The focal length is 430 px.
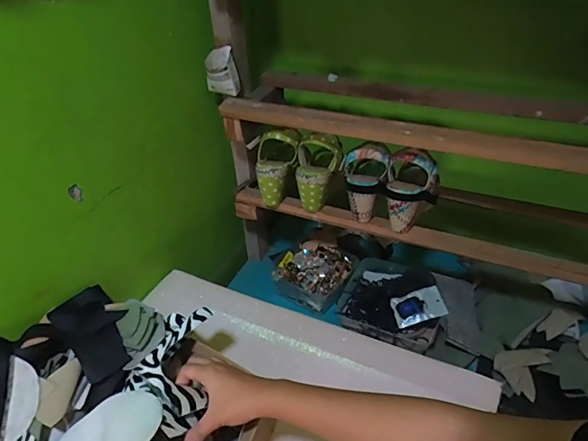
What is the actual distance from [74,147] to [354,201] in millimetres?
453

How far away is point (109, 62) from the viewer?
0.638 meters

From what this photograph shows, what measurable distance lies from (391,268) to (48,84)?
0.746 m

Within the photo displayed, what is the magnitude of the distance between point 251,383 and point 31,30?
495 mm

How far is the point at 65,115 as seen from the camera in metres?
0.586

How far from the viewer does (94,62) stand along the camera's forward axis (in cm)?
61.4

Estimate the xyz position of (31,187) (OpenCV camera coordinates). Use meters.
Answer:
(-0.344, -0.044, 0.562)

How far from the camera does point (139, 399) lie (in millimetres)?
513

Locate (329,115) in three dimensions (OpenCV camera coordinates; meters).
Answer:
(0.059, -0.175, 0.716)

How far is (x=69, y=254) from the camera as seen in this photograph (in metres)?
0.643

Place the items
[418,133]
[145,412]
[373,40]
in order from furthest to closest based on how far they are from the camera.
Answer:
[373,40]
[418,133]
[145,412]

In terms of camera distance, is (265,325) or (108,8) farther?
(265,325)

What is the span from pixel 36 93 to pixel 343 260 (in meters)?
0.675

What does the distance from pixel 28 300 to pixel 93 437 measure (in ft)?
0.710

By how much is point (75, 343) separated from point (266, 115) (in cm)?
45.6

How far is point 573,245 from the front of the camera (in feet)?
3.252

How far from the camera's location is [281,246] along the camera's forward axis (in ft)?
3.810

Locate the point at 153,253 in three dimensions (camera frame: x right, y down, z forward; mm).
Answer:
(-266, 63, 811)

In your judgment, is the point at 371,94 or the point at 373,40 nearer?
the point at 371,94

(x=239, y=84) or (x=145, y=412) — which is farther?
(x=239, y=84)

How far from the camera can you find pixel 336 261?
0.972 meters

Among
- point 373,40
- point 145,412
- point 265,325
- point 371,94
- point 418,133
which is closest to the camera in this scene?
point 145,412

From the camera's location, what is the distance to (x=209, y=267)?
962mm
